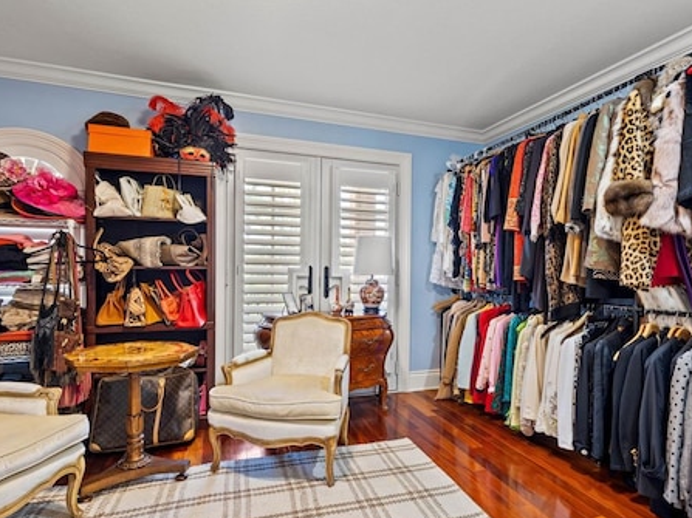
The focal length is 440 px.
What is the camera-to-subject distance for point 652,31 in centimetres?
236

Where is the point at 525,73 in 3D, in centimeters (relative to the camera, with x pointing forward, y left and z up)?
(296, -125, 127)

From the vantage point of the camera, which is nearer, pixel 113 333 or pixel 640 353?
pixel 640 353

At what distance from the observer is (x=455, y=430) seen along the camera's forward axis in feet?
10.0

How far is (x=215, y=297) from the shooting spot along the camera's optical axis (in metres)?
3.52

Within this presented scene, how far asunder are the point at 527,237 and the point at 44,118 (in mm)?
3439

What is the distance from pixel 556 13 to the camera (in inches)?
88.9

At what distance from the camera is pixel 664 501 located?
73.9 inches

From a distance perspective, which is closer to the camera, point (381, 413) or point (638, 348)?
point (638, 348)

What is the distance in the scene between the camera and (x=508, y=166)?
3176 millimetres

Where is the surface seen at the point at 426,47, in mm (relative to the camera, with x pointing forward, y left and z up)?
(2682, -502, 1284)

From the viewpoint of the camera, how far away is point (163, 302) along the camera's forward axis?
10.6 ft

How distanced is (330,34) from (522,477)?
277 cm

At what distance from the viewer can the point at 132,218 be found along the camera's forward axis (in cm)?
322

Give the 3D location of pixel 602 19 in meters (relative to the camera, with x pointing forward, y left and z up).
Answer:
(2.28, -1.39, 1.29)

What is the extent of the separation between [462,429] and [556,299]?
46.5 inches

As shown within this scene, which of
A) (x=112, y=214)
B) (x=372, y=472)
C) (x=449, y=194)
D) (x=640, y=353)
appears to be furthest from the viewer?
(x=449, y=194)

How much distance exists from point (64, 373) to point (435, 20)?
2900 mm

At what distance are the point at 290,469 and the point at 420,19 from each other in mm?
2626

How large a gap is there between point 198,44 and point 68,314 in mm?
1803

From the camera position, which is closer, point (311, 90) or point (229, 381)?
point (229, 381)

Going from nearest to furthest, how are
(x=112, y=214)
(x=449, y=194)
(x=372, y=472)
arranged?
(x=372, y=472) → (x=112, y=214) → (x=449, y=194)

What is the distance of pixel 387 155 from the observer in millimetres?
3996
